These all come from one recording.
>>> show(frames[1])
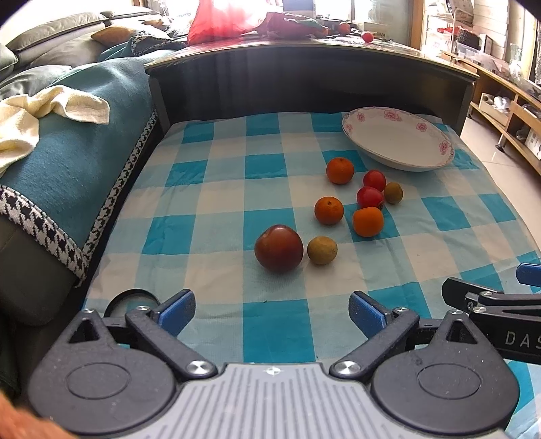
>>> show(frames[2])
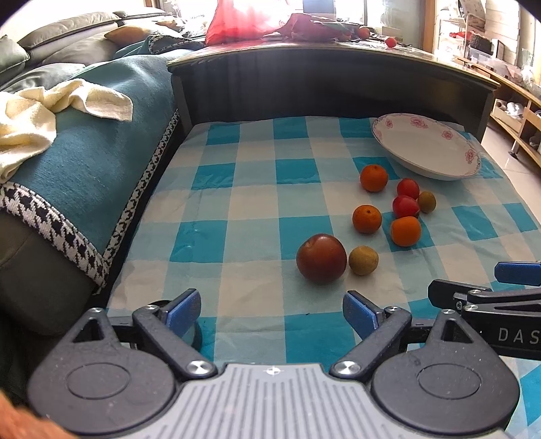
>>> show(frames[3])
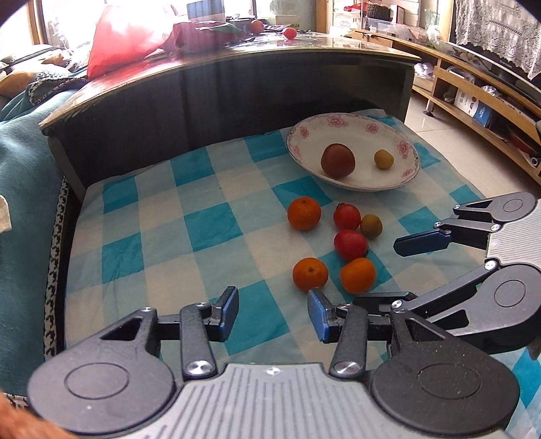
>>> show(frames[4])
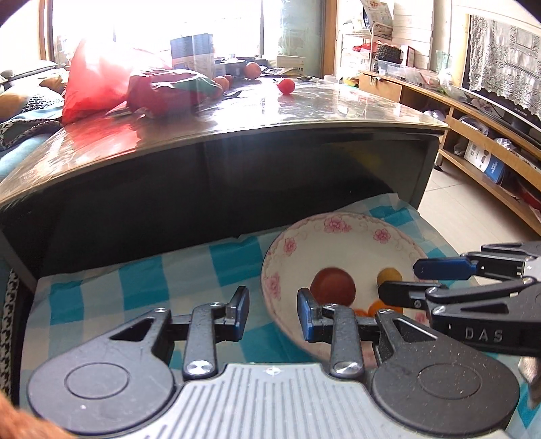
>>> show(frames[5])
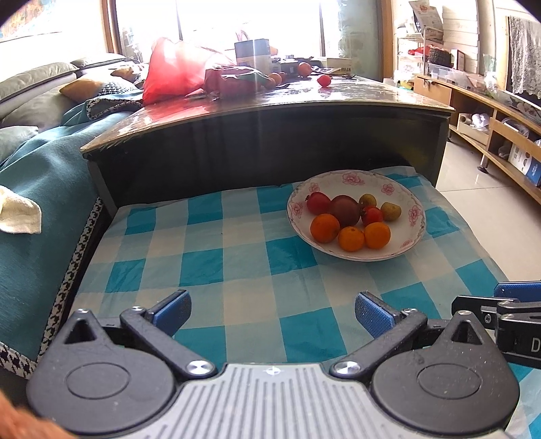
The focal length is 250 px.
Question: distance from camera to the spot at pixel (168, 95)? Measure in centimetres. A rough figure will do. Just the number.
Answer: 56

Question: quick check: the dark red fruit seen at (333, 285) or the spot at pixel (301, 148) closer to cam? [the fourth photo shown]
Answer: dark red fruit seen at (333, 285)

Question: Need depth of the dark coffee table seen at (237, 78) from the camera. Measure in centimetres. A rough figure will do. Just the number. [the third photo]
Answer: 28

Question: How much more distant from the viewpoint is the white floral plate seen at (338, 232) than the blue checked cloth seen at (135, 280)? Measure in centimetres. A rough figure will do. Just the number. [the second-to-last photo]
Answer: 4

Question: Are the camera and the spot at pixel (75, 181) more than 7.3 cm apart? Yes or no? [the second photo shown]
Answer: Yes.

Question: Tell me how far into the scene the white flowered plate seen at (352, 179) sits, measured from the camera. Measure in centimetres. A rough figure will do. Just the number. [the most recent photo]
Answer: 36

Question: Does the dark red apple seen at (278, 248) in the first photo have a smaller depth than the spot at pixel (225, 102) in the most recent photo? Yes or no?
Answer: Yes.

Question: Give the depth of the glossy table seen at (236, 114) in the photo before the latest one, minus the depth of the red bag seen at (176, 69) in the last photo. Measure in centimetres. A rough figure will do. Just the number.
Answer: -27

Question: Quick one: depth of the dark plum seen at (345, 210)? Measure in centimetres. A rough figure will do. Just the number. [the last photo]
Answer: 29

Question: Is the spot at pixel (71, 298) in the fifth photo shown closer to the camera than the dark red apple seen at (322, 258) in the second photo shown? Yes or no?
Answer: No.

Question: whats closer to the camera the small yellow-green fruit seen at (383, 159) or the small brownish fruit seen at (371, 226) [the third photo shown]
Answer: small brownish fruit

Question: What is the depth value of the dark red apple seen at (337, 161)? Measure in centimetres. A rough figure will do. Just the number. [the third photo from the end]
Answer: 28

